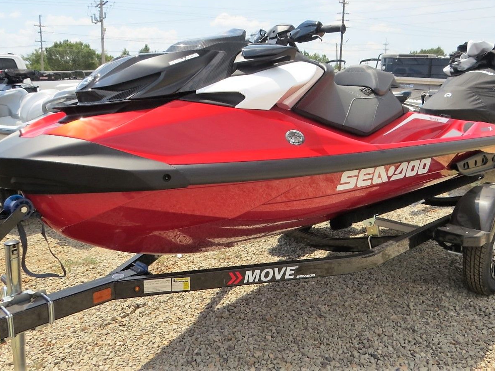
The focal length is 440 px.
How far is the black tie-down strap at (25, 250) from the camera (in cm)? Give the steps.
Edges: (41, 220), (41, 278)
Physical size ≈ 22.2 cm
Size in the image = 278 - 220 = 58 px
Depth = focal length * physical size / size in the image = 440 * 22.2 / 58 = 168.4 cm
